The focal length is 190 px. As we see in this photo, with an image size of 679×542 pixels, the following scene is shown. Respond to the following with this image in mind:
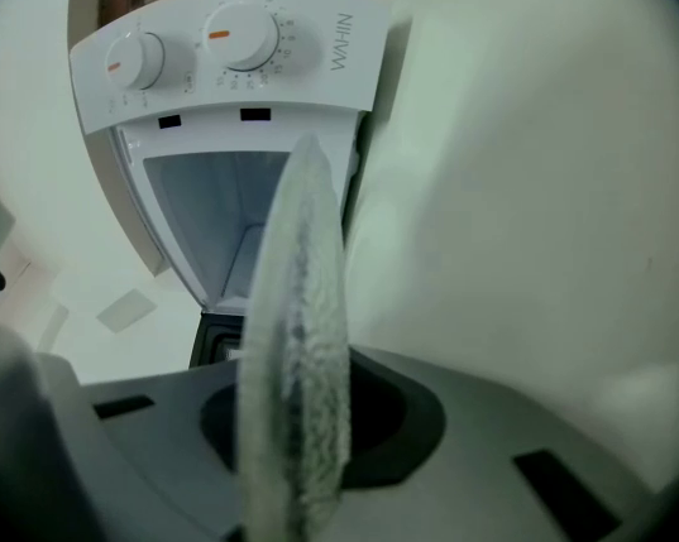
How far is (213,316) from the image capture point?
31.9cm

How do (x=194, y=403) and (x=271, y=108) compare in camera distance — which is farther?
(x=271, y=108)

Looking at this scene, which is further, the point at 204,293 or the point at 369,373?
the point at 204,293

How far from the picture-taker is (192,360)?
284 millimetres

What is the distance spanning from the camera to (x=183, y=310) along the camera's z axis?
2.041 feet

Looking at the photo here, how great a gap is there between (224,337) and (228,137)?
13.03 inches

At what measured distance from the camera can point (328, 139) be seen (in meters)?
0.140

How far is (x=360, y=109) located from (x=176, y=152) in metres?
0.167

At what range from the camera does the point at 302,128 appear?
0.129 meters

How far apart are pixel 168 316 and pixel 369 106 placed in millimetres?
907

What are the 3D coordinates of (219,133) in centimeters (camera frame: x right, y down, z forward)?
(-10.0, -11.4, 11.7)

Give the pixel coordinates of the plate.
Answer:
(292, 344)

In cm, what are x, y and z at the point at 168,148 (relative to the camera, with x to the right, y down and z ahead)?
(-15.5, -10.8, 11.3)

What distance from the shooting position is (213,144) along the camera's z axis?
12.4 centimetres

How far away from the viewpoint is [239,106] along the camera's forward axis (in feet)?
0.334

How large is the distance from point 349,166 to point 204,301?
0.343 m

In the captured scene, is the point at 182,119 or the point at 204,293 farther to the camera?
the point at 204,293

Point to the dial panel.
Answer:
(230, 49)

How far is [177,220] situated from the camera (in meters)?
0.202
